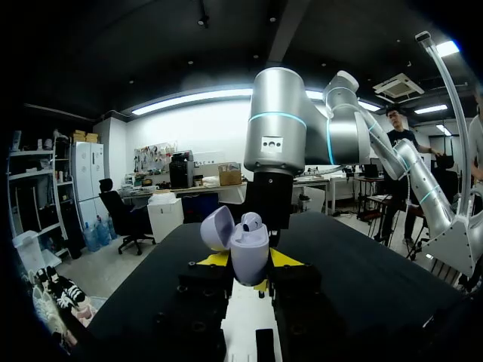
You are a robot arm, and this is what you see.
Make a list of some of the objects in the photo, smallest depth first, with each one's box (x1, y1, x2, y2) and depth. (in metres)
- white wireless earbud: [241, 212, 263, 232], 0.107 m
- black office chair: [99, 179, 156, 255], 1.652 m
- white cabinet: [147, 198, 183, 243], 1.953 m
- cardboard box: [218, 163, 242, 186], 2.487 m
- black coffee machine: [169, 150, 194, 189], 2.546 m

